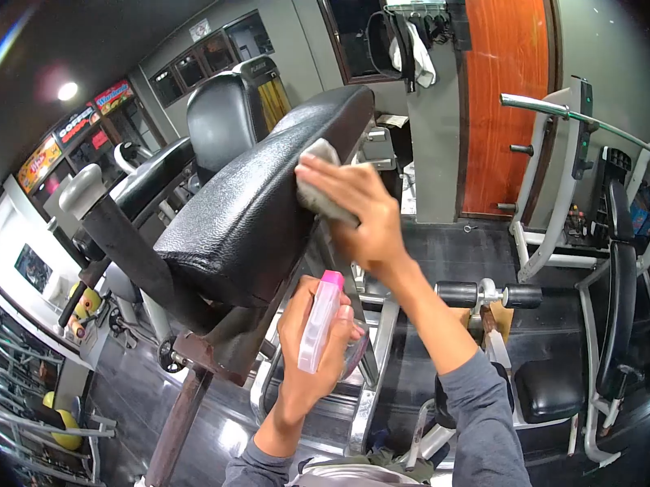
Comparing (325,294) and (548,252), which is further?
(548,252)

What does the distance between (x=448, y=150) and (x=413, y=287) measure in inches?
58.07

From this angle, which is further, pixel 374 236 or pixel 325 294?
pixel 374 236

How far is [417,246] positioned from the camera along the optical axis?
1.956m

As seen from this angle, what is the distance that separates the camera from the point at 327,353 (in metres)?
0.188

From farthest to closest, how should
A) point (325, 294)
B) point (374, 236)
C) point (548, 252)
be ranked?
point (548, 252) → point (374, 236) → point (325, 294)

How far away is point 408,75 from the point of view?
1.001 m

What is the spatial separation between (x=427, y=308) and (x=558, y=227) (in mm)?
1273

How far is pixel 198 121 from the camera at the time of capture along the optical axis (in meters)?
0.550

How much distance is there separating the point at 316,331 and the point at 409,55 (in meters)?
1.286

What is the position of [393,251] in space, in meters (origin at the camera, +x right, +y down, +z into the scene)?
(0.070, 0.008, 0.249)

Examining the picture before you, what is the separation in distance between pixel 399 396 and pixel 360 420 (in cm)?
34.7

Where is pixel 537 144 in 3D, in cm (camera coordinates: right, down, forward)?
(122.9, -60.3, 96.8)

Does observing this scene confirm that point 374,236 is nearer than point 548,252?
Yes

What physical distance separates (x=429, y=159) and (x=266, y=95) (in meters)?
1.352

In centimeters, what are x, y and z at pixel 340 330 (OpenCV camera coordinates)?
(1.2, 6.9, 19.2)

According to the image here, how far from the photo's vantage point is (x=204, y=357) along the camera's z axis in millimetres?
183

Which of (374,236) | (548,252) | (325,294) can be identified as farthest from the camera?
(548,252)

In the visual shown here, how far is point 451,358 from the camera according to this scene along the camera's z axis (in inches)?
10.45

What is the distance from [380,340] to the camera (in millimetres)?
1251

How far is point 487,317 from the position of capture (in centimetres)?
95.3

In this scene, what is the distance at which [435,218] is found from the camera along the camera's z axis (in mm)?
1843

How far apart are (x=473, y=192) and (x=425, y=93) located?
2.761 feet
